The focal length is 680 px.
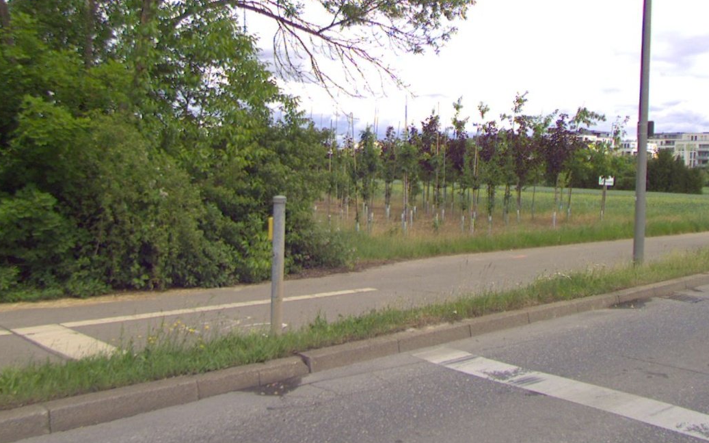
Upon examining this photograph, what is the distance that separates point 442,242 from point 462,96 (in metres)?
21.3

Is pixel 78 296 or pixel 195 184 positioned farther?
pixel 195 184

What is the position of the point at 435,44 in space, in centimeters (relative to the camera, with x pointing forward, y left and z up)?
(1391, -166, 353)

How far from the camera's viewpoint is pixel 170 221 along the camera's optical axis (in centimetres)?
1005

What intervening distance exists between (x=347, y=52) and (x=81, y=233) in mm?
7669

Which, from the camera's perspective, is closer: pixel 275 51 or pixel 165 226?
pixel 165 226

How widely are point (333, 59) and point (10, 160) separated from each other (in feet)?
32.0

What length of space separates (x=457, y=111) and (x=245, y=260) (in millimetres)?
28478

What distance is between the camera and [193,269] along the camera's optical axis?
10.7m

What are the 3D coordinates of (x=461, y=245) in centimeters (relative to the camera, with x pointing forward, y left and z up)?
(1832, -286, -60)

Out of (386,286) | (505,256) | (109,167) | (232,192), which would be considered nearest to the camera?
(109,167)

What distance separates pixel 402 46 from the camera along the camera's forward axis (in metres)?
14.3

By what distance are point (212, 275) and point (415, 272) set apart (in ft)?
13.6

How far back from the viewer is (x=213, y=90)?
509 inches

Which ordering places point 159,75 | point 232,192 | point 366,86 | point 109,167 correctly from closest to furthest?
point 109,167
point 232,192
point 159,75
point 366,86

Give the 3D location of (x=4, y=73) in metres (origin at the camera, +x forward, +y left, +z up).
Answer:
(9.19, 4.87, 1.98)

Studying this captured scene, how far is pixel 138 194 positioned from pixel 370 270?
5412 millimetres

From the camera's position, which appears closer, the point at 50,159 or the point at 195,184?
the point at 50,159

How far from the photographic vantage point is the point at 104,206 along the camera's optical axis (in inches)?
360

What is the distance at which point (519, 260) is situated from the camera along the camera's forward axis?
16226mm

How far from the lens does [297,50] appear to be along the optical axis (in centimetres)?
1755

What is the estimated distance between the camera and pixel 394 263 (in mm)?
14847

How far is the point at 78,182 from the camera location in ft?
33.0
